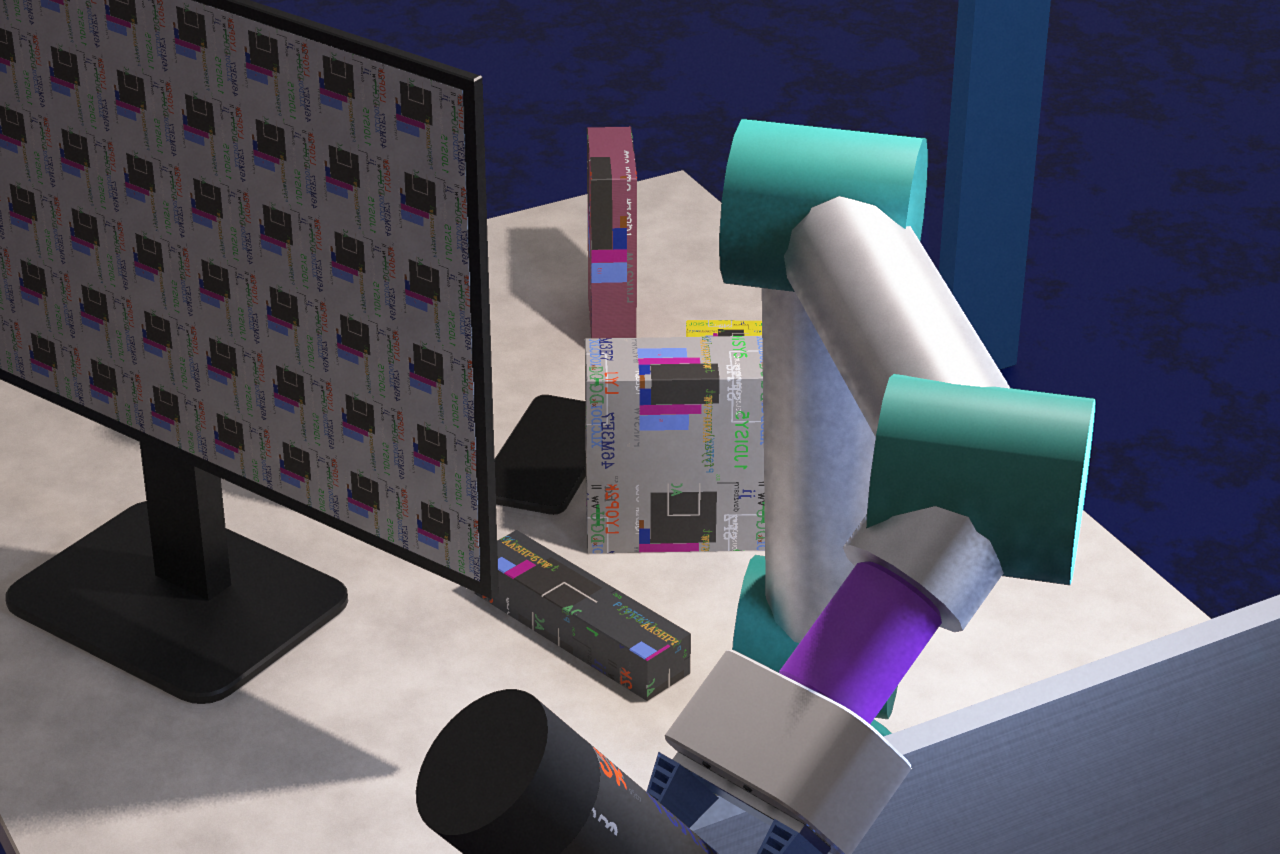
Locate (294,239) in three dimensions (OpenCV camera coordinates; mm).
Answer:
(-225, -122, 1744)

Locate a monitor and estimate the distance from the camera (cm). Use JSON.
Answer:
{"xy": [244, 313], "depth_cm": 181.0}

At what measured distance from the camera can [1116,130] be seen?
4559 millimetres

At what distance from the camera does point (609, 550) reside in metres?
2.074

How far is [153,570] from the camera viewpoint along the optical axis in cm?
203.9

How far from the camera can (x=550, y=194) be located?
4.360 meters

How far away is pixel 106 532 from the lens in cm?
208.0

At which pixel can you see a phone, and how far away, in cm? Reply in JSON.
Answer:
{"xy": [543, 457], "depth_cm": 217.3}

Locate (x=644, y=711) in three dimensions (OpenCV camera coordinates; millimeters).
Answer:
(3, 203, 1915)

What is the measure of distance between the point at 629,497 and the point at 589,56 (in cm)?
284.2

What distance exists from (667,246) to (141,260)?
73.4 centimetres

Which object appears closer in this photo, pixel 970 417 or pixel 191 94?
pixel 970 417

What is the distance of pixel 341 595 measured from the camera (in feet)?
6.605

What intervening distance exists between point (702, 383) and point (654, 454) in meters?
0.072

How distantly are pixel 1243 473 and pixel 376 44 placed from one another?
2.309 m

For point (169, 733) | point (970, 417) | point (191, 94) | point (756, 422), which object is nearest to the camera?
point (970, 417)

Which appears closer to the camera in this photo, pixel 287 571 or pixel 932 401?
pixel 932 401

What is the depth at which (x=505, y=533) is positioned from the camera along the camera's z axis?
209.8cm

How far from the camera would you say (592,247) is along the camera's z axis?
2264 millimetres
